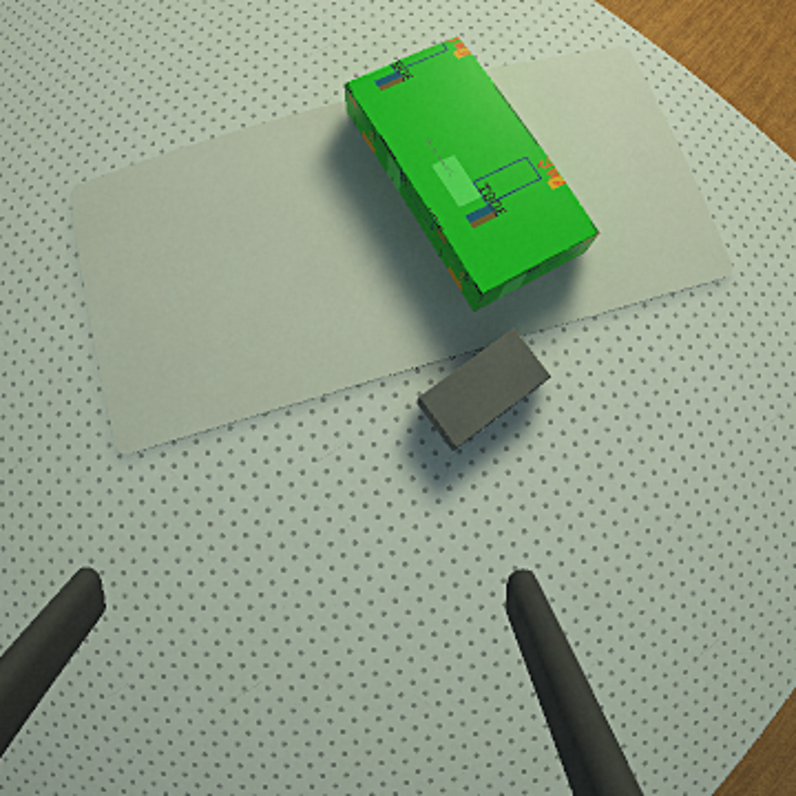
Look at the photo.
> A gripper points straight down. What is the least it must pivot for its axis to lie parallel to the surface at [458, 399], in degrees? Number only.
90
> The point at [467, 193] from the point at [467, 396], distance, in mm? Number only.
126
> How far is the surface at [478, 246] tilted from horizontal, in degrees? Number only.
0
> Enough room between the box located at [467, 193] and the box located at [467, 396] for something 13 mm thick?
Yes.
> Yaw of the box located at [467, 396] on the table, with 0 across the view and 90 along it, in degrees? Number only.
36
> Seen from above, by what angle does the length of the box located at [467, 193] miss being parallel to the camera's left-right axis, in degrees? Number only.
60
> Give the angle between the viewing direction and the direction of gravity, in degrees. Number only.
10
